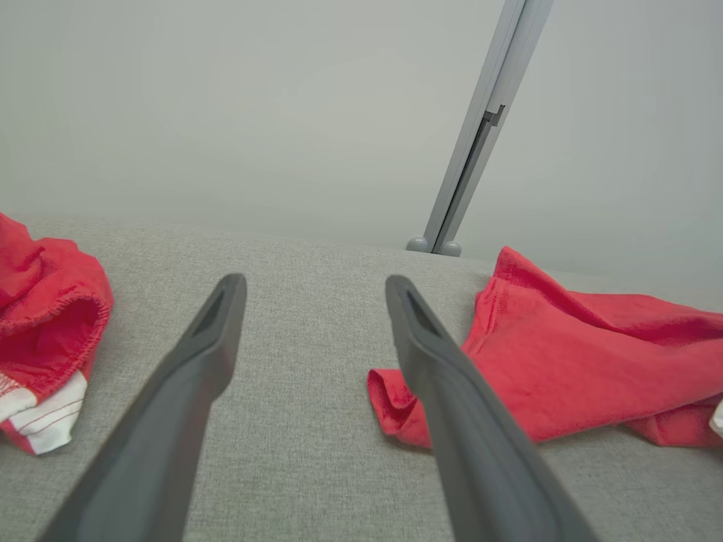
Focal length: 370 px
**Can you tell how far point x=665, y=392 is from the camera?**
24.0 centimetres

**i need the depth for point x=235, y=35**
51.8 centimetres

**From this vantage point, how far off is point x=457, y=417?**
6.9 centimetres

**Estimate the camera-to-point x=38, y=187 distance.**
61.1 centimetres

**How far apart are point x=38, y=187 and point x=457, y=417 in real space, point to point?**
83.3 centimetres

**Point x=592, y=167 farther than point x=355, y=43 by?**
14.6 centimetres

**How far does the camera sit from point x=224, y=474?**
18.2 centimetres

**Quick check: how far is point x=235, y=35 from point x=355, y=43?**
17.7 centimetres

